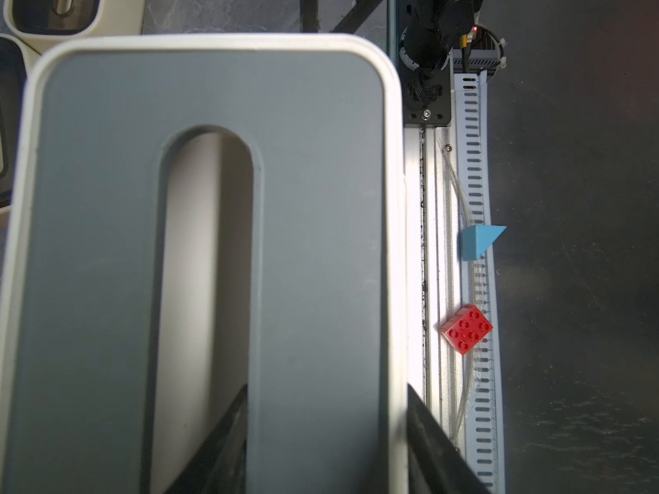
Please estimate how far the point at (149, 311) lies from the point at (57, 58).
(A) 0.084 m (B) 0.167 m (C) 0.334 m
(A) 0.084 m
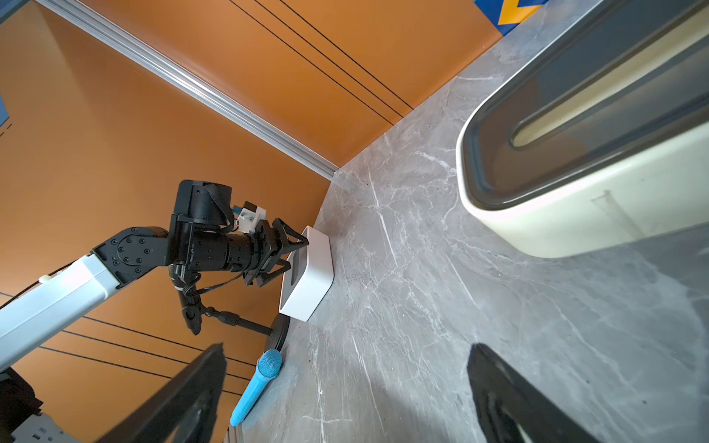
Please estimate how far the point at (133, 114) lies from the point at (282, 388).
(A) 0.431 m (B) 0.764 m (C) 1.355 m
(B) 0.764 m
